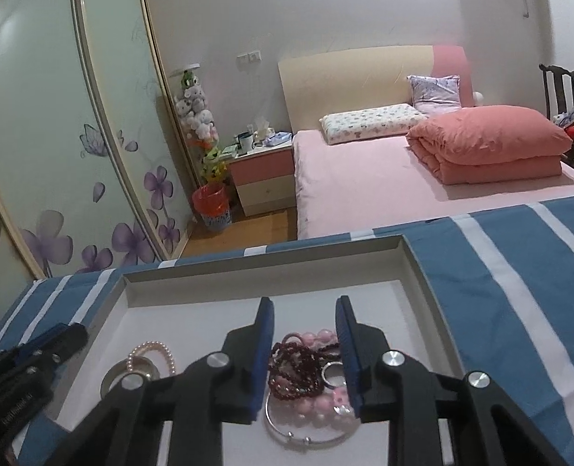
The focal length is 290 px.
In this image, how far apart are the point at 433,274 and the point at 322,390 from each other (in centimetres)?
15.4

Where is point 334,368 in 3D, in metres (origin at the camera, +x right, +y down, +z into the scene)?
(0.033, 0.096, 0.186)

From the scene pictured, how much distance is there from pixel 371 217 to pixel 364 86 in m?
1.38

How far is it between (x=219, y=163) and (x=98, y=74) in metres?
1.09

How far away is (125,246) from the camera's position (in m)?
1.36

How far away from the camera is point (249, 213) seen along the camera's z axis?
209.2cm

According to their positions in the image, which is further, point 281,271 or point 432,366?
point 281,271

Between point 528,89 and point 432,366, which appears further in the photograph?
point 528,89

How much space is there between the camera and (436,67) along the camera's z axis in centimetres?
168.4

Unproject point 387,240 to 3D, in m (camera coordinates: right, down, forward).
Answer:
(0.096, 0.007, 0.262)

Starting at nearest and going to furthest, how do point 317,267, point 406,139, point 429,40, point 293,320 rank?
point 293,320 < point 317,267 < point 406,139 < point 429,40

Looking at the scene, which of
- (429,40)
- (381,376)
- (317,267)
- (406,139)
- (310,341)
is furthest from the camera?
(429,40)

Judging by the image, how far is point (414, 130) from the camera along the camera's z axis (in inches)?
49.61

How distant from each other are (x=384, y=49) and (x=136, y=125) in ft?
5.82

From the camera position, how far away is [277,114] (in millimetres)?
2037

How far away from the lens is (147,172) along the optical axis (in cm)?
162.8

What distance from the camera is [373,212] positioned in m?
0.95

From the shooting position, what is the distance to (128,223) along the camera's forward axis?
1406 mm

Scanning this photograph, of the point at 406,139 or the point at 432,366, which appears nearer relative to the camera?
the point at 432,366

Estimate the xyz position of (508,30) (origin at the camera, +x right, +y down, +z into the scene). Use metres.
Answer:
(1.894, -1.807, 1.447)

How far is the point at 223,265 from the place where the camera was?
29.2 centimetres

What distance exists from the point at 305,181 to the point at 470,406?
1.28 meters

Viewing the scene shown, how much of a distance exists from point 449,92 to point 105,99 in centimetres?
224.6
